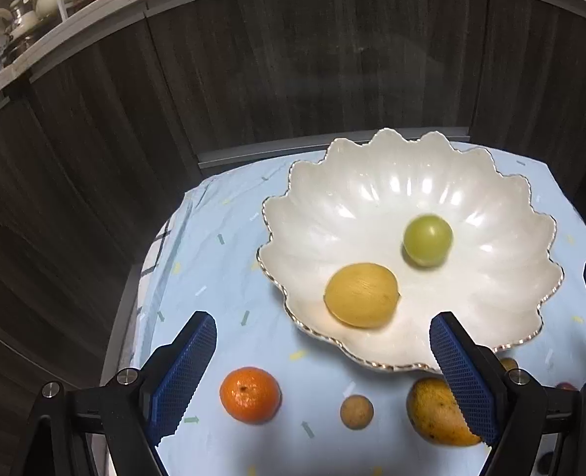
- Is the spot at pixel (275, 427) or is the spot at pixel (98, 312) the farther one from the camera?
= spot at pixel (98, 312)
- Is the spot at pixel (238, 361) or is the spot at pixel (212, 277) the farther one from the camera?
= spot at pixel (212, 277)
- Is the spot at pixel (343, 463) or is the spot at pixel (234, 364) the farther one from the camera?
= spot at pixel (234, 364)
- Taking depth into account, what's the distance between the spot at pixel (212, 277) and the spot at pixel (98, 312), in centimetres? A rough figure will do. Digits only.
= 62
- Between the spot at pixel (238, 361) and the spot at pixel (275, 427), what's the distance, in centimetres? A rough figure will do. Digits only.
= 7
